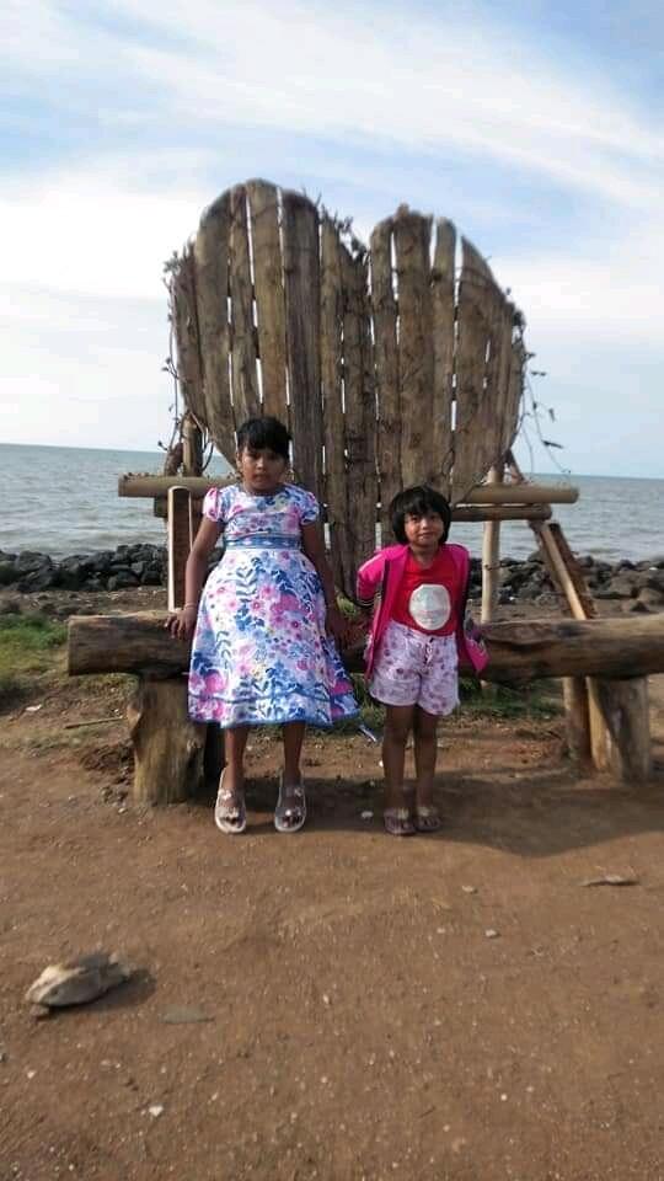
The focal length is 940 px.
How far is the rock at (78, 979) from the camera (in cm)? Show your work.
Endpoints: (25, 999), (132, 970)
Actual size ≈ 31.1 cm
Size in pixels = √((132 - 25)² + (999 - 970)²) = 111 px
Depth = focal length × actual size / size in pixels = 940 × 31.1 / 111 = 263.4 cm
